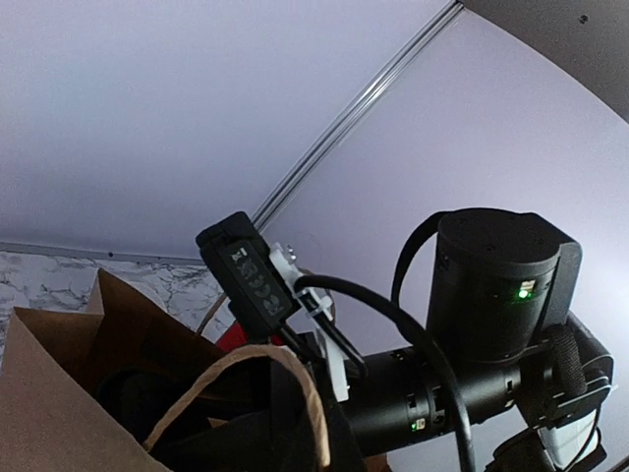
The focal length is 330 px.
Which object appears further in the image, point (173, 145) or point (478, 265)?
point (173, 145)

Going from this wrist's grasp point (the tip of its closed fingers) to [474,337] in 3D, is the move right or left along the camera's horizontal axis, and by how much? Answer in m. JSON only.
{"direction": "right", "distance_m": 0.065}

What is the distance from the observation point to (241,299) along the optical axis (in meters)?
0.133

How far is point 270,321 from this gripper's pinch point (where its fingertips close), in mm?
52

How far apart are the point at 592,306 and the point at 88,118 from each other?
0.942 m

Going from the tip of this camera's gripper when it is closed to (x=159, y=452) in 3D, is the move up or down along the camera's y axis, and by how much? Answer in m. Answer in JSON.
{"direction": "down", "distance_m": 0.041}

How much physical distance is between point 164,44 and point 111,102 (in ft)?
0.394

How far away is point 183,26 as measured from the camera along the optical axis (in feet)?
1.289

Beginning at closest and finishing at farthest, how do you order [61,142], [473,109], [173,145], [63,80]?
[63,80] → [61,142] → [173,145] → [473,109]

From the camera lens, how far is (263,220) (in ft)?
2.825

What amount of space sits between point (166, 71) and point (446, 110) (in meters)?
0.571

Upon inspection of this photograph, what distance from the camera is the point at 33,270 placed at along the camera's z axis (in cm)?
42.4

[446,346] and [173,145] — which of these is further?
[173,145]

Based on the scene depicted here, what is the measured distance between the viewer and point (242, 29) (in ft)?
1.497

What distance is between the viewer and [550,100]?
548 mm

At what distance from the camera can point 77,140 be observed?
1.348 feet

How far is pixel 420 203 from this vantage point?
682mm

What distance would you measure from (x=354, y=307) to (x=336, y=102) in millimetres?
472

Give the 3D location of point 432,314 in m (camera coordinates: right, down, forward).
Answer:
(0.052, 0.033, 0.146)

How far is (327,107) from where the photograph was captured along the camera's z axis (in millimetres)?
723

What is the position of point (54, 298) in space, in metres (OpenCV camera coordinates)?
(-0.447, 0.094, 0.429)

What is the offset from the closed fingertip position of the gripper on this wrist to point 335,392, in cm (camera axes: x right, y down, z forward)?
(0.6, 1.4, 4.6)

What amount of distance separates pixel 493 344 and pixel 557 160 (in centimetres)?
61.6

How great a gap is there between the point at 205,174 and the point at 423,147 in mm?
470

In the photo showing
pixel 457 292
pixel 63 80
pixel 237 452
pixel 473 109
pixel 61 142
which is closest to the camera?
pixel 237 452

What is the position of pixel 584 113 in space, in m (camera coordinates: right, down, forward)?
(0.556, -0.271, 0.511)
